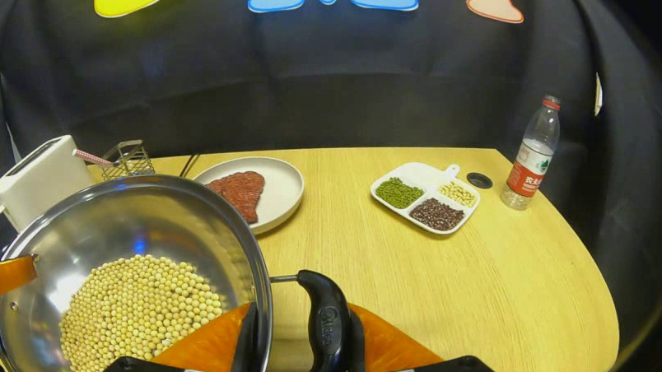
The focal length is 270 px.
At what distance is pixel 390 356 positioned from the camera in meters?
0.080

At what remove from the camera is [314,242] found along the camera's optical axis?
0.353 meters

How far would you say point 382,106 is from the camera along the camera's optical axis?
565 millimetres

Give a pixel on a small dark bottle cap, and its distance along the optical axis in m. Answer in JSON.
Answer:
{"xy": [479, 180], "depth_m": 0.484}

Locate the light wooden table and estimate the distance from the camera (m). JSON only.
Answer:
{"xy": [468, 287], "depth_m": 0.277}

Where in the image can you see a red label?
(533,155)

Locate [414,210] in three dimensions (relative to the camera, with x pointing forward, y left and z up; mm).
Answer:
(389, -129, -41)

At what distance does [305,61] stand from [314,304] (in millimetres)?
526

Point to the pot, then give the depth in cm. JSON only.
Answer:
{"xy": [123, 248], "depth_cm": 19.4}

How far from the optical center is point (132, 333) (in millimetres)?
131

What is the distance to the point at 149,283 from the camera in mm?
174

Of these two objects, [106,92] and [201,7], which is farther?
[106,92]

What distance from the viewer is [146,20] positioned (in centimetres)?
36.7

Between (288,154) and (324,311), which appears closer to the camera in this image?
(324,311)

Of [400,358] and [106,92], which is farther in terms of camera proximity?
[106,92]

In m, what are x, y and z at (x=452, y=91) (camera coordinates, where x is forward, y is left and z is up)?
(0.546, -0.294, 0.252)

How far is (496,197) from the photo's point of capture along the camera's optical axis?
1.434 feet

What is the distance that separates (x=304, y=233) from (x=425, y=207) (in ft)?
0.630

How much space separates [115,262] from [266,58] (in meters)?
0.500

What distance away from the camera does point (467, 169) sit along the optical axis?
1.713 ft

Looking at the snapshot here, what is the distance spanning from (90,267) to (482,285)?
45.3 centimetres
